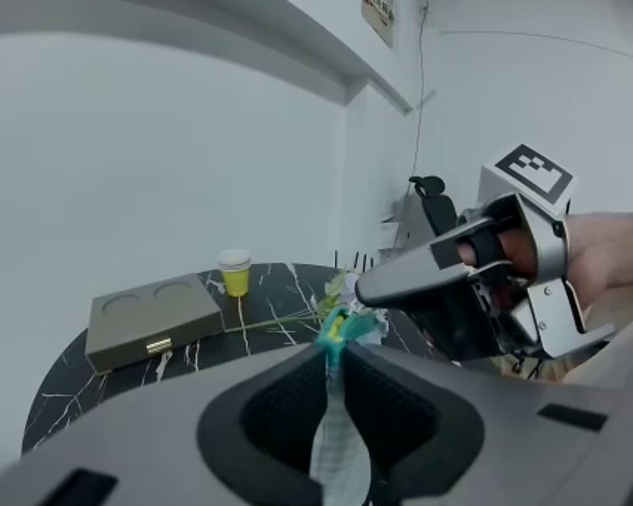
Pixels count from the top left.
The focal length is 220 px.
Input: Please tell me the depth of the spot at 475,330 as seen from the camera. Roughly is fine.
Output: 15 centimetres
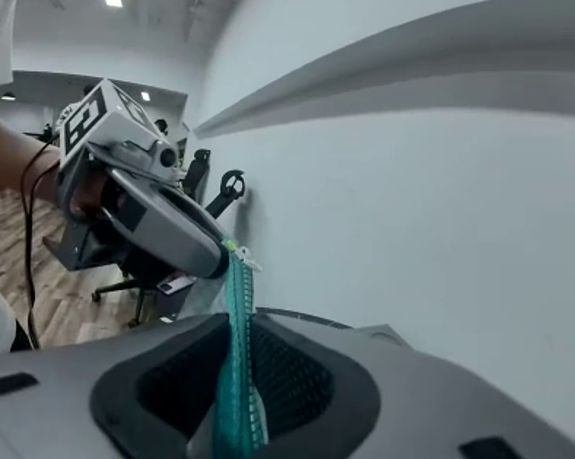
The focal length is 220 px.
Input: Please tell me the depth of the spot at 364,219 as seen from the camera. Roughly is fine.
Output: 69 centimetres
